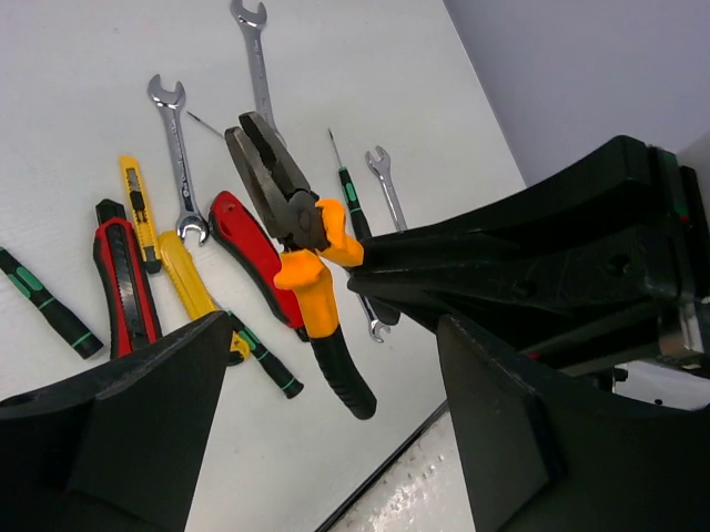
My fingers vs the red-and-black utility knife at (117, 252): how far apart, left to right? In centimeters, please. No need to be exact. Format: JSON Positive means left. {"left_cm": 17}
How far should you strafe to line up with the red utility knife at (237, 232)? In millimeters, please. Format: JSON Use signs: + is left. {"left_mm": 94}
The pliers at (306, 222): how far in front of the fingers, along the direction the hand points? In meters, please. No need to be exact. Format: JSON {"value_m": 0.03}
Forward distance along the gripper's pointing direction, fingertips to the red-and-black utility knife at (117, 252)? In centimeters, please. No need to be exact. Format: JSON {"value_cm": 14}
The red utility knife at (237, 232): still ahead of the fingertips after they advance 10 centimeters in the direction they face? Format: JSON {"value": true}
